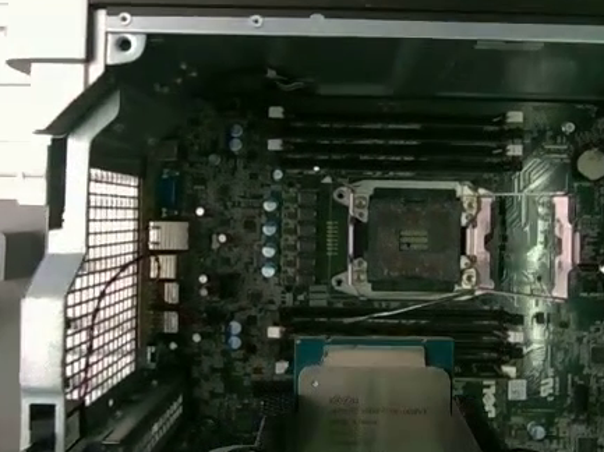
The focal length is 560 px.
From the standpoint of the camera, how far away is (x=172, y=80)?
0.931ft

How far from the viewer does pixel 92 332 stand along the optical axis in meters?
0.260

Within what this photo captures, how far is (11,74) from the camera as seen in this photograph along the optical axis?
1.273 ft

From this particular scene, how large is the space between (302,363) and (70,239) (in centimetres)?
12.0

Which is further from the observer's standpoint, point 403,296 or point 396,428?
point 403,296

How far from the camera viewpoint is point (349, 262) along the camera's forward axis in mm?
349

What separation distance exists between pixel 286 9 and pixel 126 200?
15.1cm

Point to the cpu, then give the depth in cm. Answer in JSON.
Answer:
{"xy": [375, 423], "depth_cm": 15.4}

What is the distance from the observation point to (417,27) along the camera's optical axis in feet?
0.660

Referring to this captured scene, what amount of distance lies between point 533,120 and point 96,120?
0.261m

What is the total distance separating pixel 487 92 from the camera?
0.334 meters

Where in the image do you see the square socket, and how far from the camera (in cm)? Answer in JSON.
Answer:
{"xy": [408, 236], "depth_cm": 35.0}

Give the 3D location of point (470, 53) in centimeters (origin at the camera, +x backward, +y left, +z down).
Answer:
(-25.2, -7.9, -8.1)

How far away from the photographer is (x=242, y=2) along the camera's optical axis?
0.671ft

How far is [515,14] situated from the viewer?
0.649ft

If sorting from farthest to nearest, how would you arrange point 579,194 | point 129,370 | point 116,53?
1. point 579,194
2. point 129,370
3. point 116,53

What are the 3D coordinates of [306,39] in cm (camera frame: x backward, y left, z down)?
(-21.3, -0.2, -7.3)

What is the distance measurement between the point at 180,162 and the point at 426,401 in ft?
0.824

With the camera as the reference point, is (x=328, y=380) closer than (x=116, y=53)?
Yes
